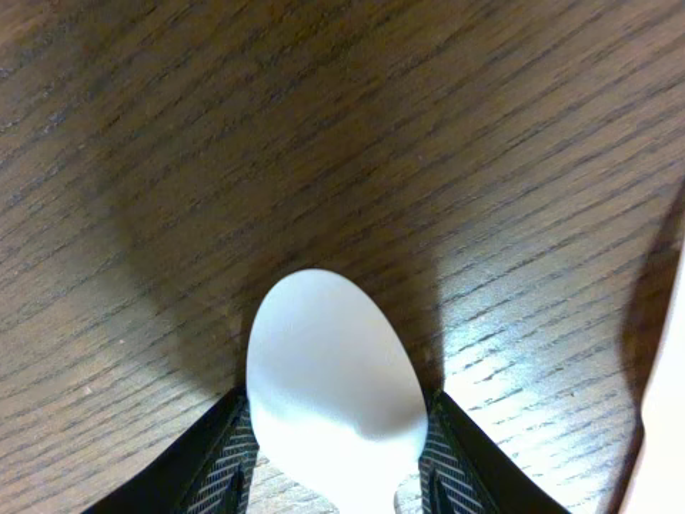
<question>So is point column 156, row 207 further from the camera than 3 cm, would you say?</question>
<answer>Yes.</answer>
<question>Depth-wise, how much farther is point column 173, row 394 than point column 203, row 143? Use a full sentence.</question>
<answer>The distance from the camera to point column 173, row 394 exceeds that to point column 203, row 143 by 2.2 cm.</answer>
<question>Give me the range from the camera to point column 560, row 414. Use a full sentence.</question>
<answer>The camera sees point column 560, row 414 at a depth of 9.6 cm.</answer>
<question>What is the distance between the camera and point column 457, row 143? Use a full sentence.</question>
<answer>From where the picture was taken, point column 457, row 143 is about 7.2 cm away.</answer>
<question>Estimate, in the real 3D scene, the distance from point column 203, row 143 to point column 324, row 39. Use a full sentence.</question>
<answer>The distance of point column 203, row 143 from point column 324, row 39 is about 2.4 cm.</answer>
<question>Work out how far point column 324, row 39 is from the camera's viewpoint. Tell me briefly.</question>
<answer>The camera depth at point column 324, row 39 is 6.6 cm.</answer>
